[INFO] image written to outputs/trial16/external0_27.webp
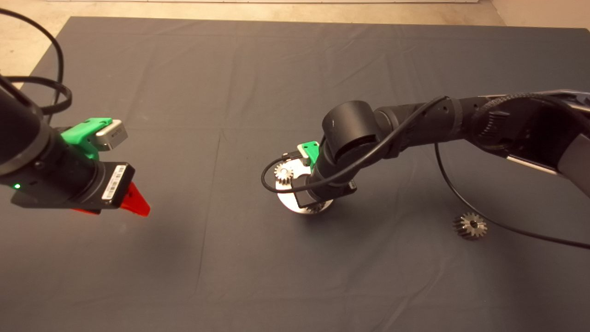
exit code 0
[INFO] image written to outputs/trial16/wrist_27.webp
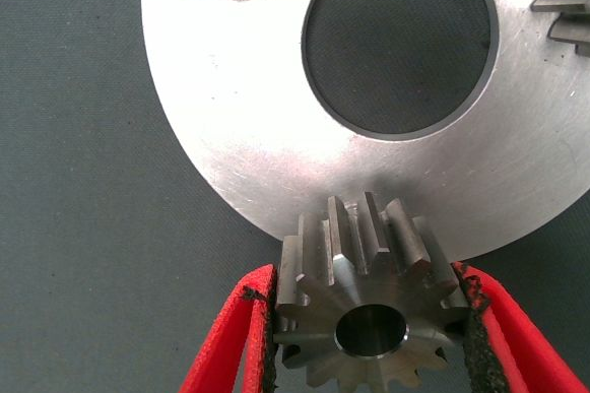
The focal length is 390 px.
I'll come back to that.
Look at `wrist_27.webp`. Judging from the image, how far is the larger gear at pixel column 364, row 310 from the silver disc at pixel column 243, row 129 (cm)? About 6.3 cm.
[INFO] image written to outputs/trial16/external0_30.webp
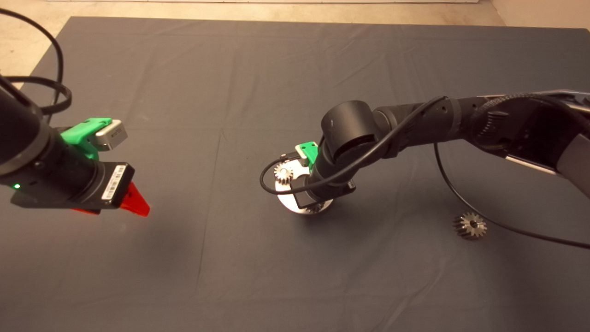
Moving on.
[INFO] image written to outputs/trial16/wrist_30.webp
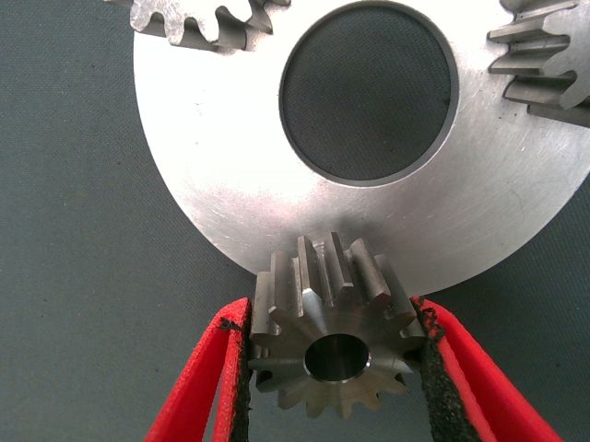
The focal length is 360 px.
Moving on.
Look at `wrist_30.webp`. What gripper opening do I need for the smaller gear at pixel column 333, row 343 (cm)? Looks like 3.9 cm.
